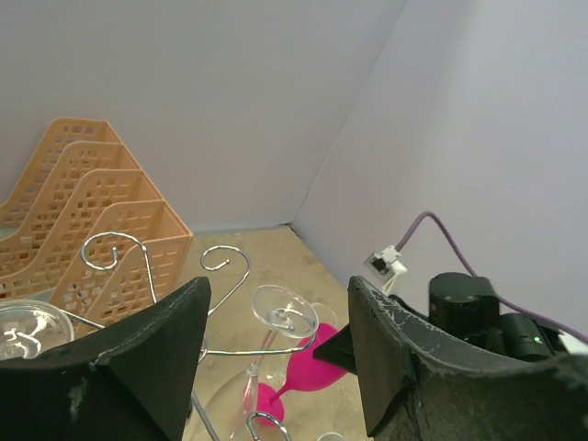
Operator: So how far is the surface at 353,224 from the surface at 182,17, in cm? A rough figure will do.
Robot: About 66cm
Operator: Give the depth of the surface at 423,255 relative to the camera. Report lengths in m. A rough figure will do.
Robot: About 0.89m
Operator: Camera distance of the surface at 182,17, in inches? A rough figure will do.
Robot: About 24in
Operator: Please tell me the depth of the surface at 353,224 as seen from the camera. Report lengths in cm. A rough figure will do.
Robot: About 103cm
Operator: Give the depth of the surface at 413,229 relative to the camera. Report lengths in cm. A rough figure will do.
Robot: About 87cm
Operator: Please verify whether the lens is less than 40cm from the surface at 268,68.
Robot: No
